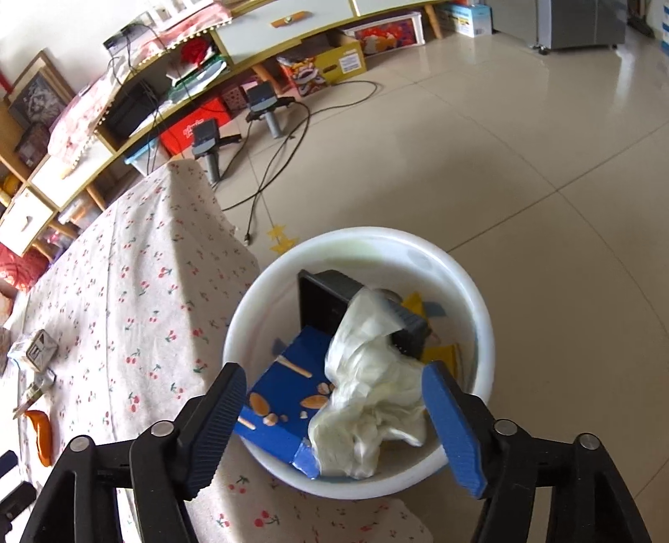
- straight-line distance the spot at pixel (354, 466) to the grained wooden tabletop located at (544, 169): Not in this picture
- the crumpled white plastic bag located at (368, 401)/the spot at pixel (77, 255) closer to camera: The crumpled white plastic bag located at (368, 401)
- the table located at (125, 292) camera distance: 26.4 cm
- pixel of the blue box: (289, 384)
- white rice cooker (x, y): No white rice cooker in view
- the spot at pixel (542, 261) behind the spot at pixel (256, 524) (depth): 32.0 cm
- measured distance the spot at pixel (332, 536) to the spot at pixel (138, 127): 125.1 cm
